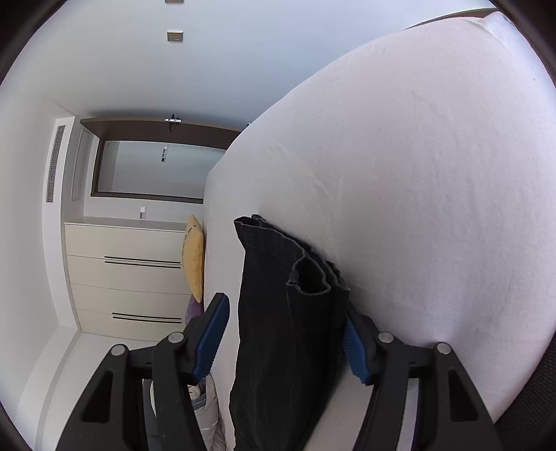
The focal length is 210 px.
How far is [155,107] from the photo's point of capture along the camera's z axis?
1654mm

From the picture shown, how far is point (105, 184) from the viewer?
261.6 centimetres

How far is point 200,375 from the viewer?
0.06 metres

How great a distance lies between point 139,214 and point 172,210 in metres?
0.53

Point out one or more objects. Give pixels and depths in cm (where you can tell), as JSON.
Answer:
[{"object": "jeans", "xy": [288, 312]}, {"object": "yellow cushion", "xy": [194, 256], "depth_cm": 114.0}, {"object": "dark chair", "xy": [535, 398]}]

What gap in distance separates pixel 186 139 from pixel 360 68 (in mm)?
2941

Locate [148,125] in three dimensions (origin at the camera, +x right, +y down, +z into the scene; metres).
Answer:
(-1.513, -1.348, 1.881)

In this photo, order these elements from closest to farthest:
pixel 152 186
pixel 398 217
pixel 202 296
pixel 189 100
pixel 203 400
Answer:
pixel 398 217, pixel 203 400, pixel 202 296, pixel 189 100, pixel 152 186

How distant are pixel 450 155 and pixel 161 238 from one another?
2693 millimetres

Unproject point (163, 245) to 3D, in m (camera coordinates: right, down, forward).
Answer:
(-1.394, 0.052, 2.330)

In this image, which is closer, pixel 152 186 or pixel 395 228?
pixel 395 228

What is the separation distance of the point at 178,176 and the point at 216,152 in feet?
2.57

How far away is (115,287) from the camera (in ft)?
7.00

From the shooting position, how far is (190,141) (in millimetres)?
2552

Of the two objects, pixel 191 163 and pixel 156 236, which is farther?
pixel 191 163

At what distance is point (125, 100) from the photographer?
1402mm

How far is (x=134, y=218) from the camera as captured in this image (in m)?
2.54

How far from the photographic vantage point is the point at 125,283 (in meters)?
2.19
